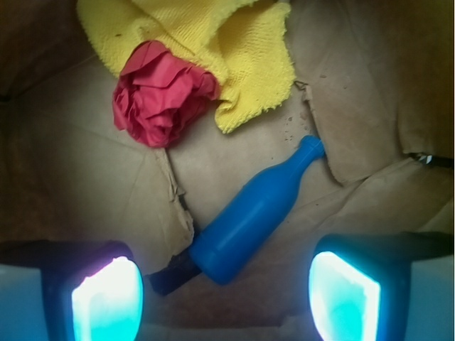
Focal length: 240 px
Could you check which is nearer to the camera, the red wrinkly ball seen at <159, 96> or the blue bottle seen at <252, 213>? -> The red wrinkly ball
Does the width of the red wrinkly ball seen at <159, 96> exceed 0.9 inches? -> Yes
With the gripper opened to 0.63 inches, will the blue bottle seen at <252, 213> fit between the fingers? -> No
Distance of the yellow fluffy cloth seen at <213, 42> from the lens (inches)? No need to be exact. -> 6 inches
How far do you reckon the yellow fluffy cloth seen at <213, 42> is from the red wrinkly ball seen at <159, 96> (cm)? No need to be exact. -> 6 centimetres
